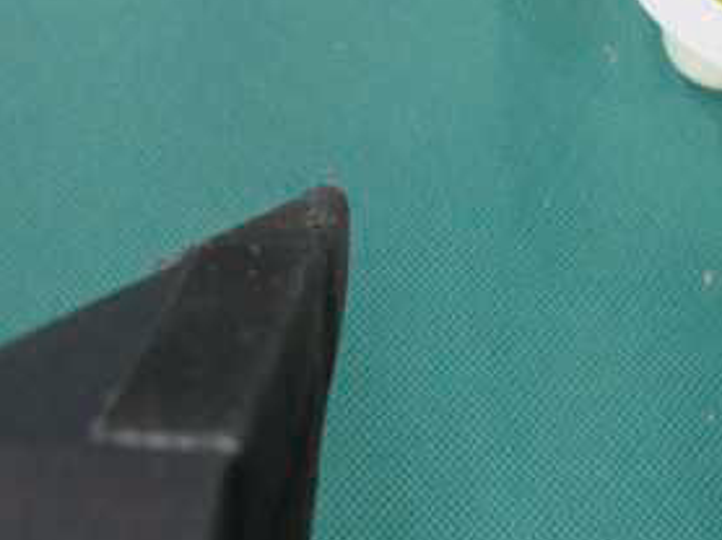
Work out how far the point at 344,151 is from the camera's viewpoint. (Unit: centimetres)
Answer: about 32.0 centimetres
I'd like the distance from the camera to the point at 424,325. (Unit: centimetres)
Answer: about 30.6 centimetres
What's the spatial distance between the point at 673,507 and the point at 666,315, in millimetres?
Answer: about 37 millimetres
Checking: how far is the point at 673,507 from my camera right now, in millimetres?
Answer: about 298 millimetres
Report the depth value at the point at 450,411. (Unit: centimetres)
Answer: about 29.9 centimetres
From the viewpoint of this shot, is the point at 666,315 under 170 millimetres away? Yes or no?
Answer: no
